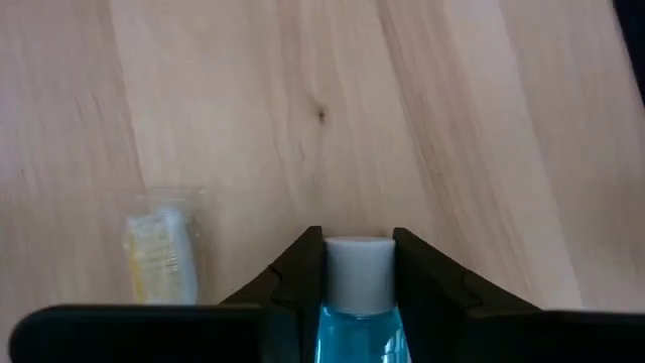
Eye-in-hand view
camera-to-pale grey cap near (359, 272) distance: 9.2 centimetres
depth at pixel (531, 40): 12.8 centimetres
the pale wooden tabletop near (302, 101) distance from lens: 12.1 centimetres
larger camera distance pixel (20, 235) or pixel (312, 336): Pixel (20, 235)
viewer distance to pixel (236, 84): 12.0 centimetres
